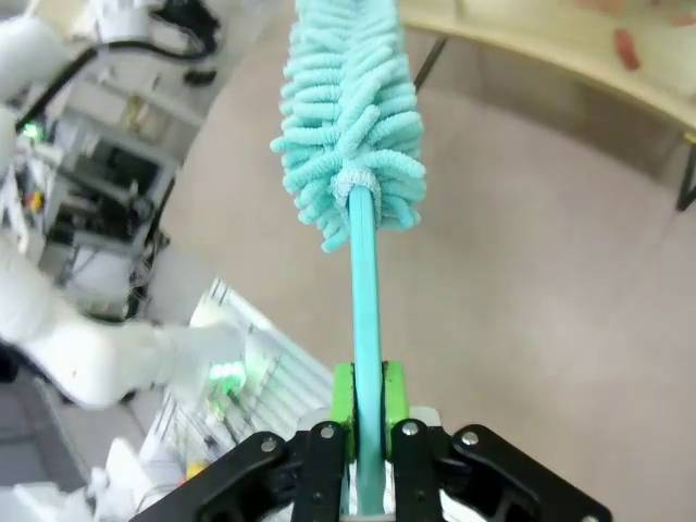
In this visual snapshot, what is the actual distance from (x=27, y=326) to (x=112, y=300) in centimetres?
188.6

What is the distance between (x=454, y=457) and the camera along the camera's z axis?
0.314 ft

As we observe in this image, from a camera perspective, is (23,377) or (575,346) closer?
(575,346)

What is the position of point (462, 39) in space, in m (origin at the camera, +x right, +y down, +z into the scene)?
(0.115, -0.228, 0.333)

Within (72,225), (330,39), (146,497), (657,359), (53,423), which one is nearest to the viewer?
(330,39)

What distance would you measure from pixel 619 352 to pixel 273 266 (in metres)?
0.484

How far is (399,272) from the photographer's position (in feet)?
1.623

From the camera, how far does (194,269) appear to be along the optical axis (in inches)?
75.14

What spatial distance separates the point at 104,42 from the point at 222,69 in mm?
1863

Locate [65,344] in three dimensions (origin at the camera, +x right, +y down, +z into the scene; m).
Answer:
(-0.380, 0.101, 0.430)

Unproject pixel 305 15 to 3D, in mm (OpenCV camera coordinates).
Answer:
(-23, -141, 186)

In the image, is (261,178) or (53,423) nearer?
(261,178)

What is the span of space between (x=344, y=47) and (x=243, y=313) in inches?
26.40

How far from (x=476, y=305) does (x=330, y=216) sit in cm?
32.1

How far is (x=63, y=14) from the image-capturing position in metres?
1.161

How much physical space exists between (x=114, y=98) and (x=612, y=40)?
316.6 cm

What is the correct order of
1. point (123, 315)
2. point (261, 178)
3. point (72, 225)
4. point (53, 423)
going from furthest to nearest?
1. point (53, 423)
2. point (123, 315)
3. point (72, 225)
4. point (261, 178)

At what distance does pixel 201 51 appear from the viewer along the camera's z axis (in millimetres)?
570

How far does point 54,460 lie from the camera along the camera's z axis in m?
2.476

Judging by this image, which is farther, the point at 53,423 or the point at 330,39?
the point at 53,423

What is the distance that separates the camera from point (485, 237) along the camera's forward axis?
0.450 meters

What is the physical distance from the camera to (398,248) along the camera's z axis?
0.499 m

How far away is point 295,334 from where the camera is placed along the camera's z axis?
1.811 feet
